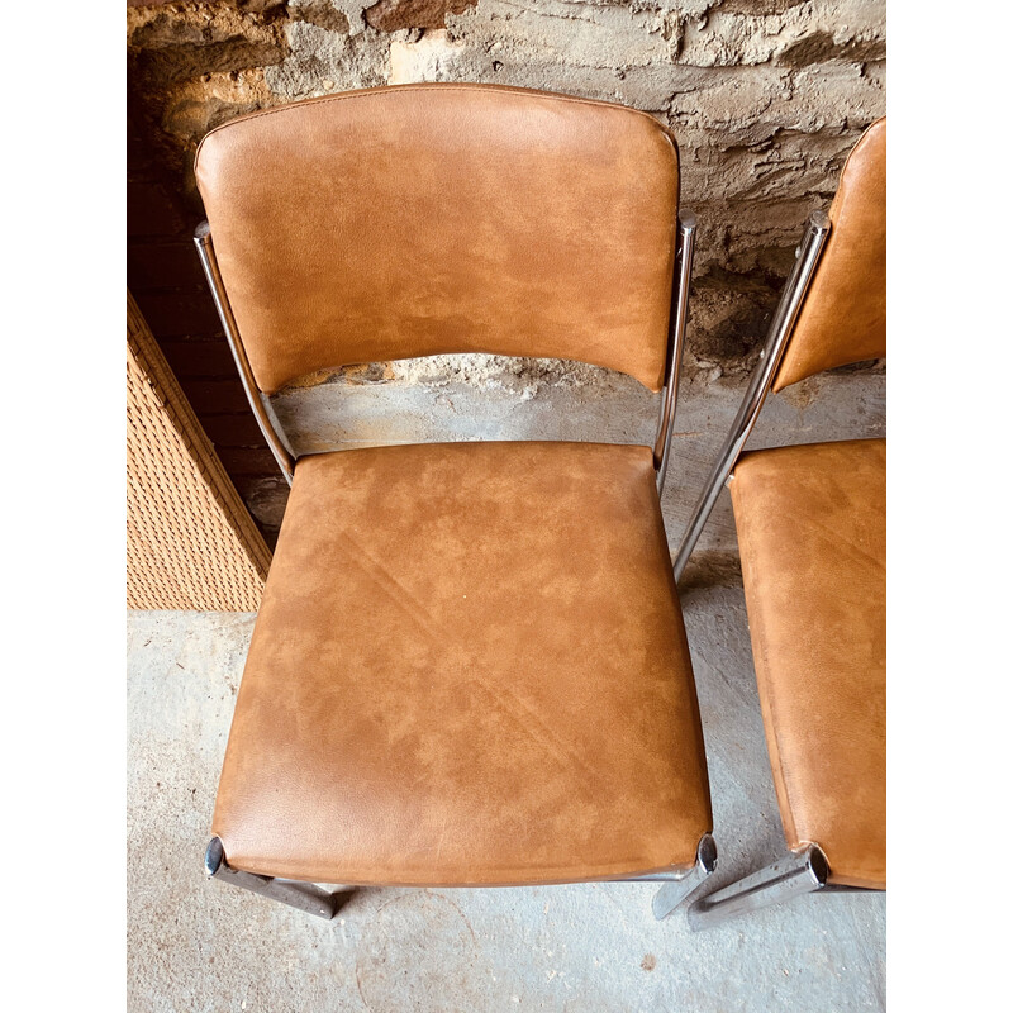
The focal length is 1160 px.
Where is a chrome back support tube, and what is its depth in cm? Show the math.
Position in the image: (759, 381)
Edge pixels: (678, 579), (824, 214)
Apparent size = sqrt((824 - 678)**2 + (579 - 214)**2) = 393 px
Actual size ~ 35.3 cm
Depth = focal length * actual size / apparent size = 1160 * 35.3 / 393 = 104.2 cm
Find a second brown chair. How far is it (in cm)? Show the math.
Position in the image: (821, 562)
Edge pixels: (802, 892), (871, 125)
Apparent size = sqrt((871 - 802)**2 + (892 - 125)**2) = 770 px
Actual size ~ 66.8 cm
Depth = focal length * actual size / apparent size = 1160 * 66.8 / 770 = 100.6 cm
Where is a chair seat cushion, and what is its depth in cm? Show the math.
Position in the image: (467, 675)
Edge pixels: (213, 827), (665, 553)
Apparent size = sqrt((665 - 213)**2 + (827 - 553)**2) = 529 px
Actual size ~ 45.8 cm
Depth = focal length * actual size / apparent size = 1160 * 45.8 / 529 = 100.4 cm
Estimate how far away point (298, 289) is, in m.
0.998
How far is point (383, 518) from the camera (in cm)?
110.0
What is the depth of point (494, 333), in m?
1.071
